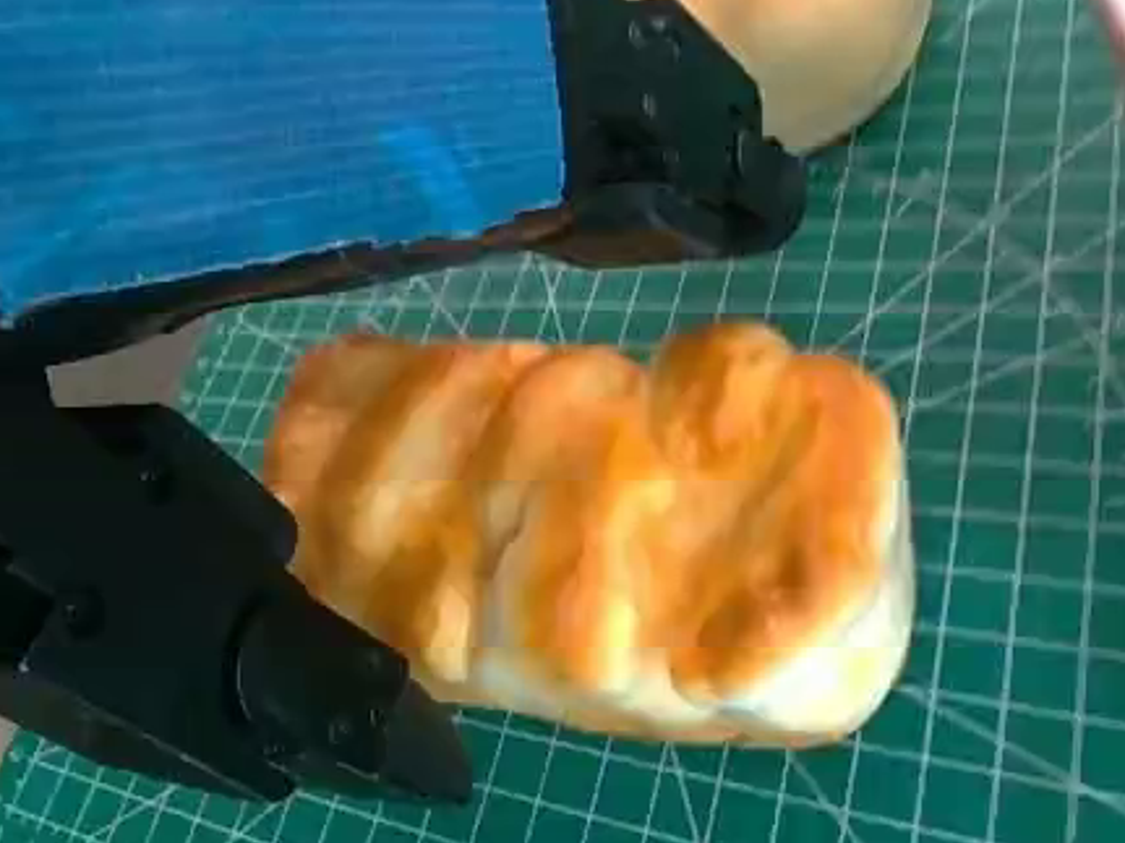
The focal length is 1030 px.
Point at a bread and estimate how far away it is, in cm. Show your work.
Position in the image: (599, 541)
Opposite edges: (588, 348), (588, 726)
Apparent size = 726 - 348 = 378 px
Physical size ≈ 5.5 cm
Distance = focal length · physical size / apparent size = 1030 · 5.5 / 378 = 15.0 cm
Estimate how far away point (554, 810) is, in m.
0.16
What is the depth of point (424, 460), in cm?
15.4
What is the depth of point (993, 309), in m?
0.18
